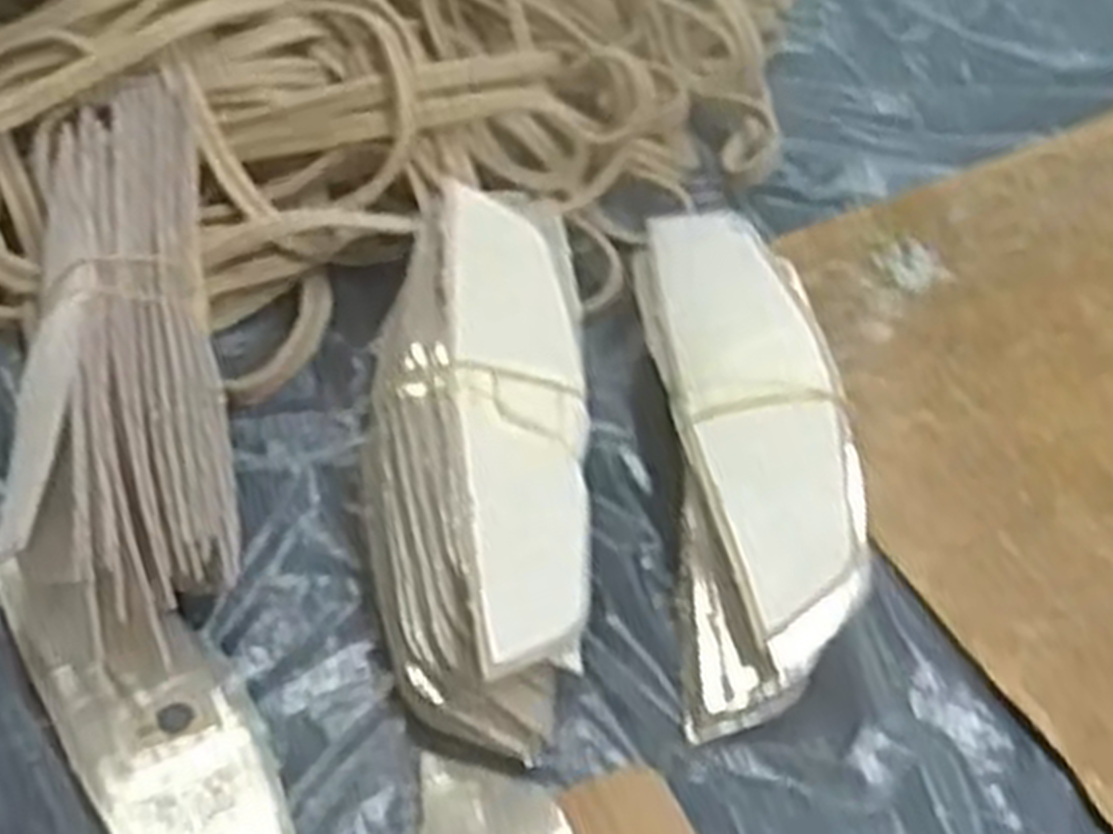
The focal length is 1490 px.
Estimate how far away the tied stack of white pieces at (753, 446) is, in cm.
52.3
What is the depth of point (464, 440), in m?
0.48
